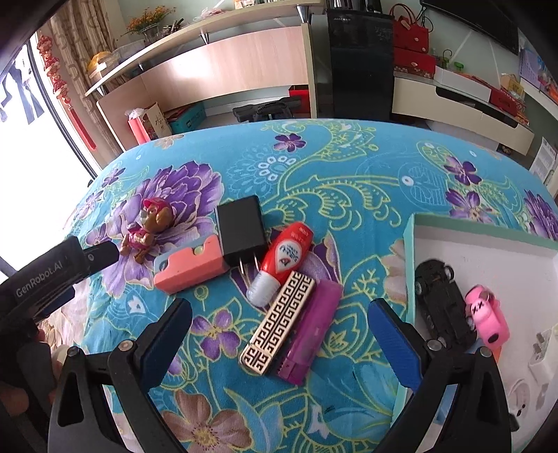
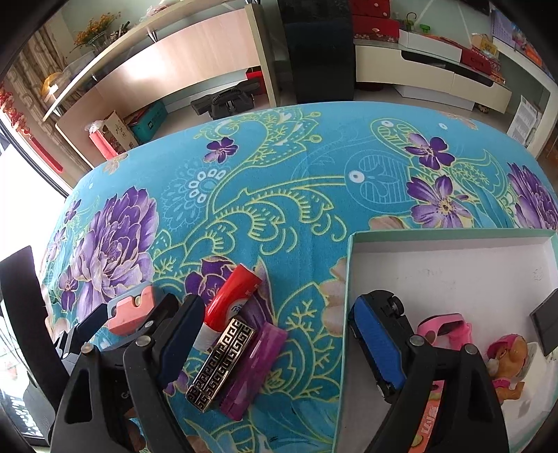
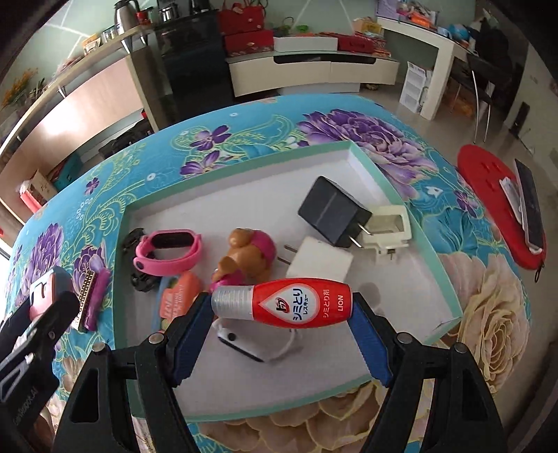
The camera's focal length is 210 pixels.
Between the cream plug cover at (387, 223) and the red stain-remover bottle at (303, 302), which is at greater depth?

The cream plug cover is the farther one.

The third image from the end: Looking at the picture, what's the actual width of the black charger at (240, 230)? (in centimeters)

4 cm

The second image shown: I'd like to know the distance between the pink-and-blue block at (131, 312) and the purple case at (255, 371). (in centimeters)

Best guess: 12 cm.

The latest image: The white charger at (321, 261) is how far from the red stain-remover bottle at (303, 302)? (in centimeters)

Estimated: 6 cm.

